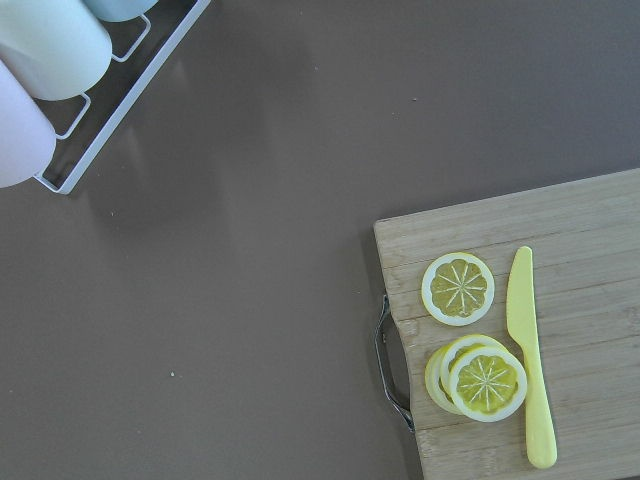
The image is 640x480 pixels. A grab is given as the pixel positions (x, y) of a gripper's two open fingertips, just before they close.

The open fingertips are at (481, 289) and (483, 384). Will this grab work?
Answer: No

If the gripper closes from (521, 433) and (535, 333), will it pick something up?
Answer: No

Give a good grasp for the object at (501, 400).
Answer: [[467, 424], [482, 324]]

